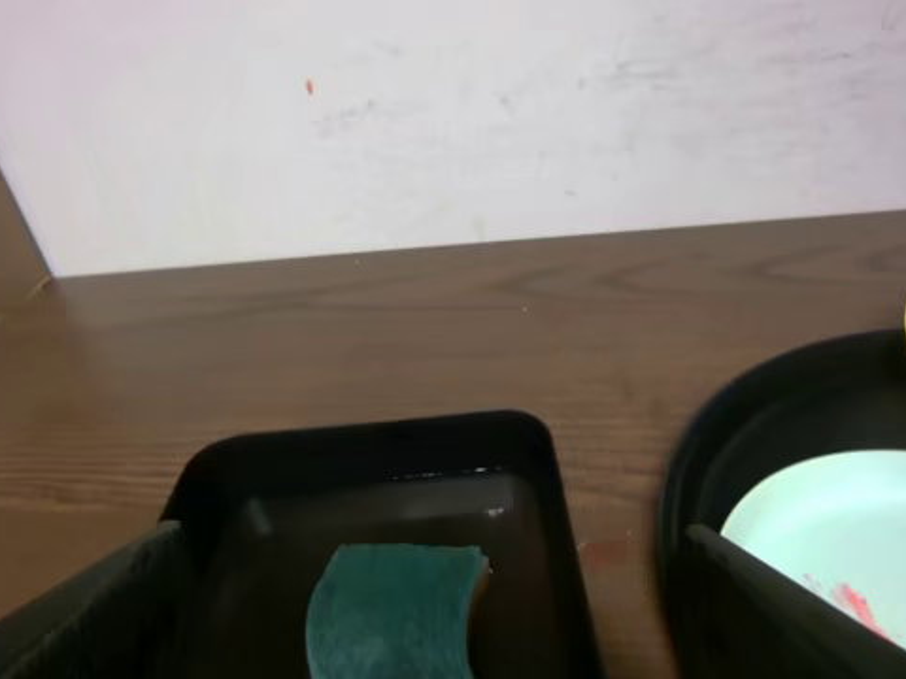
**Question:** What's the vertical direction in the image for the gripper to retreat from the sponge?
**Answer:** Up

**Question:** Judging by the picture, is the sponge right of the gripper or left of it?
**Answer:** Left

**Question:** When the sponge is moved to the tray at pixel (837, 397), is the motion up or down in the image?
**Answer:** Up

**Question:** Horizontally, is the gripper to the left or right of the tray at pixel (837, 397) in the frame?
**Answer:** Left

